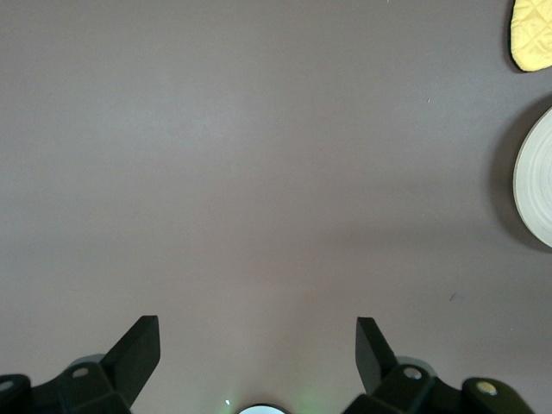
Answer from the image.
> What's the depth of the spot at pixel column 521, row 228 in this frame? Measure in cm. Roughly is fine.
Around 62 centimetres.
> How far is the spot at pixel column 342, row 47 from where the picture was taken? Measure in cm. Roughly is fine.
The depth is 57 centimetres.
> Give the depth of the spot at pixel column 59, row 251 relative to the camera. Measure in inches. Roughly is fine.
26 inches from the camera.
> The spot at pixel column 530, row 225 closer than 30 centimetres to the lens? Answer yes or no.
no
